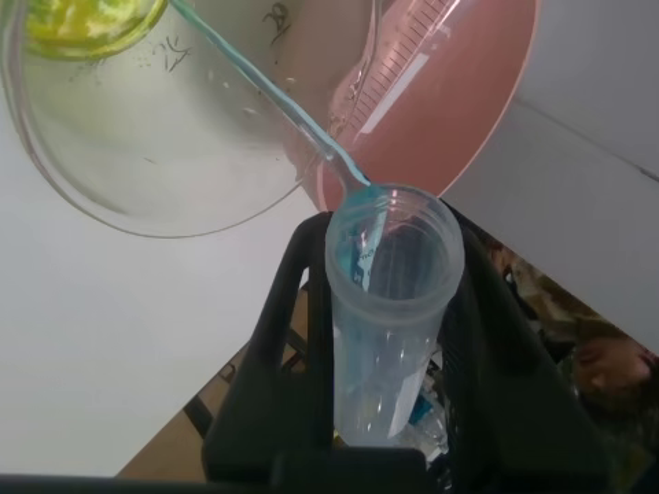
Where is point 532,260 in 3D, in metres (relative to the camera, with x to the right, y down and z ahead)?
(0.312, 0.020, 0.673)

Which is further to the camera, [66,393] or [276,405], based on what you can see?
[66,393]

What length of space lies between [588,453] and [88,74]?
0.19m

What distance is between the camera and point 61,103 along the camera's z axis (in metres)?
0.17

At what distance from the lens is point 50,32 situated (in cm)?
15.2

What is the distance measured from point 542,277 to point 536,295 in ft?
0.28

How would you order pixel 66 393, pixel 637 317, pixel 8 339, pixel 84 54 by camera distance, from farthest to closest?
pixel 637 317 → pixel 66 393 → pixel 8 339 → pixel 84 54

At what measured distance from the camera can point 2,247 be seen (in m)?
0.19

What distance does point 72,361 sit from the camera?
0.26 m

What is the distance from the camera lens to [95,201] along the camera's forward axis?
206mm

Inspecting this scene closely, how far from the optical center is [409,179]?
282 millimetres

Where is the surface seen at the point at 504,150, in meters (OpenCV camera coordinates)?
(0.197, -0.109, 0.495)

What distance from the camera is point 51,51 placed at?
0.514ft

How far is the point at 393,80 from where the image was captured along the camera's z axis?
0.753 ft

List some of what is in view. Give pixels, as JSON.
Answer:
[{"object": "empty clear tube", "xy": [407, 47]}, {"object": "thin blue stream", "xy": [278, 95]}, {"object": "beaker", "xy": [143, 165]}]

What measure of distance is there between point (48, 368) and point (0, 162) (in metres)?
0.14

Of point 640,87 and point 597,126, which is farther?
point 597,126
